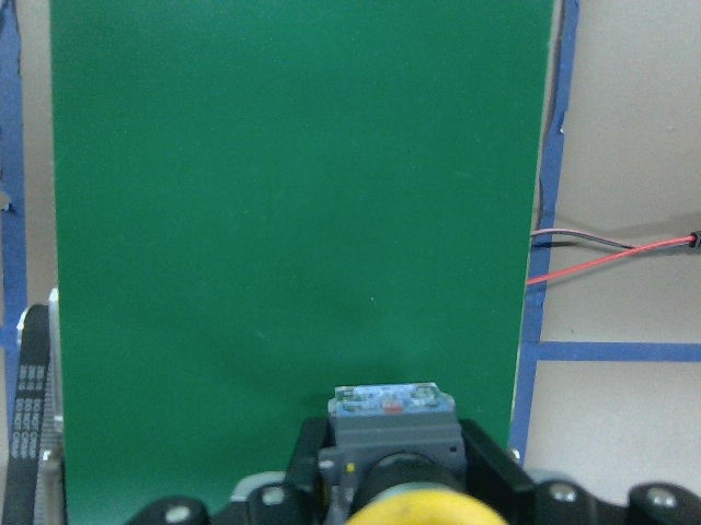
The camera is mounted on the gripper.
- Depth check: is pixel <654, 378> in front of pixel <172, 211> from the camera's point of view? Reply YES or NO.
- NO
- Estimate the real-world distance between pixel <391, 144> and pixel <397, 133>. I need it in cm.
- Roughly 0.4 cm in a straight line.
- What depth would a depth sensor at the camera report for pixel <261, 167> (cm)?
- The camera is 15.7 cm from pixel <261, 167>.
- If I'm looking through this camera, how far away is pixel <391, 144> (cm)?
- Close to 16.0 cm.
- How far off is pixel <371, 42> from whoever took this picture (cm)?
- The depth is 15.5 cm.
